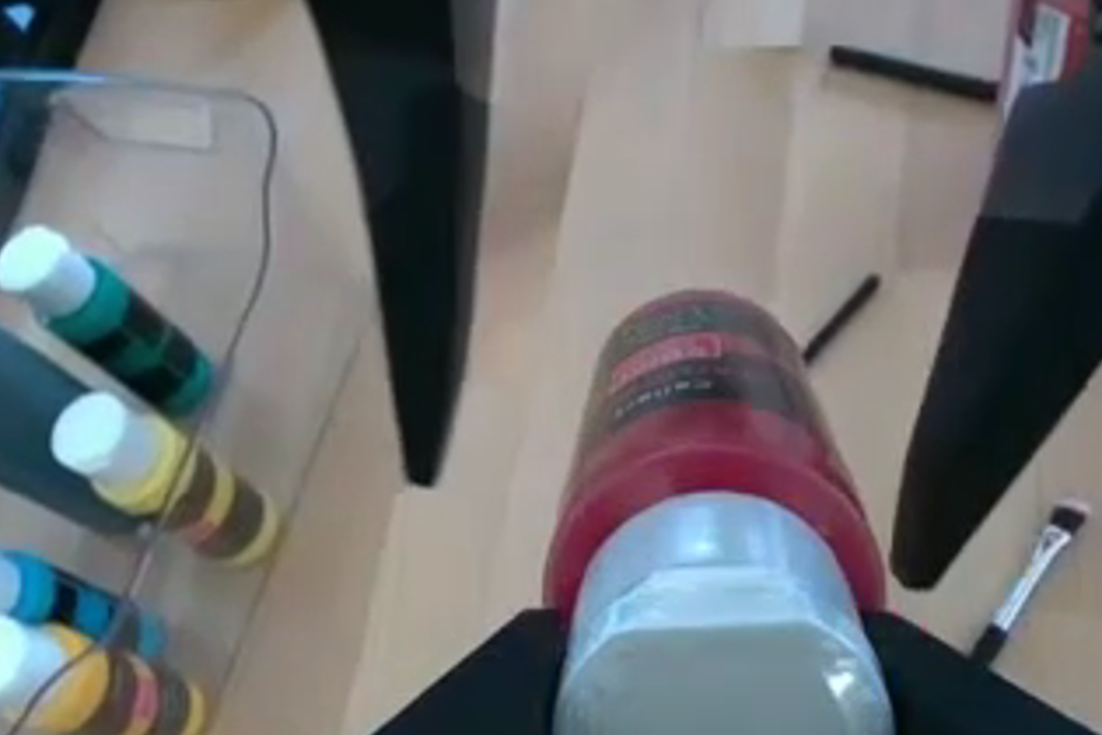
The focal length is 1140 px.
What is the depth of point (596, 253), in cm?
47.5
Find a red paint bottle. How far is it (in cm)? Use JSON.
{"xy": [711, 561], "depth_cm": 9.1}
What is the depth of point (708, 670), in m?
0.086
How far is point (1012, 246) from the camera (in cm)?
15.0
